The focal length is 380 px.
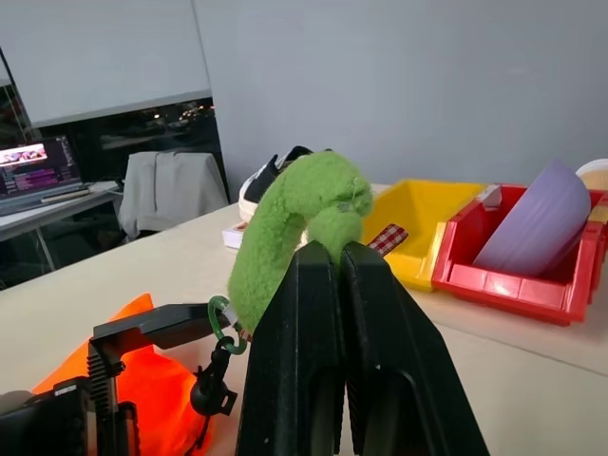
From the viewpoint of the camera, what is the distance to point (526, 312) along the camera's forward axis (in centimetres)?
32.4

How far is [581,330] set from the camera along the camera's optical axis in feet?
0.989

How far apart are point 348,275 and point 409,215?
47.5 centimetres

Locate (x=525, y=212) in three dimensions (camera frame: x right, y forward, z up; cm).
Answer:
(20.1, 33.2, 1.3)

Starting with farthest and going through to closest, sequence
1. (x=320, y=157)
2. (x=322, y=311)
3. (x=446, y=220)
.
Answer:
(x=446, y=220) → (x=320, y=157) → (x=322, y=311)

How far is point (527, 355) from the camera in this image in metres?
0.284

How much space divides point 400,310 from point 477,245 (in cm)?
38.2

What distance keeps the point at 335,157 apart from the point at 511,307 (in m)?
0.292

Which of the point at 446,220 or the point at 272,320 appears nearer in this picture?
the point at 272,320

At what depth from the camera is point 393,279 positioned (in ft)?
0.243

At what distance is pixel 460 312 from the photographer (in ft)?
1.153

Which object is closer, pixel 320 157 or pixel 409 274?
pixel 320 157

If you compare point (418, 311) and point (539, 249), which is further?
point (539, 249)

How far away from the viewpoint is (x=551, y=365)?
273 millimetres

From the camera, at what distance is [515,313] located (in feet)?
1.094

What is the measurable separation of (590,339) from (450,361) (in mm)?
311

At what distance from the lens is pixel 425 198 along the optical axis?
52.6 centimetres

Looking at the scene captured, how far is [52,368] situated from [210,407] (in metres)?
0.245

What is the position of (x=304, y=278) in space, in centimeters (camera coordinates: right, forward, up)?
(0.1, 7.2, -1.0)

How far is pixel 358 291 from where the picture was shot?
7.1cm

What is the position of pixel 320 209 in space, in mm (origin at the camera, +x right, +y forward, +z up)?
(6, 113, 5)

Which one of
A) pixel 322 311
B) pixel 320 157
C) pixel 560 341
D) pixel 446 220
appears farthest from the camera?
pixel 446 220

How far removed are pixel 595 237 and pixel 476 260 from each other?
95 mm
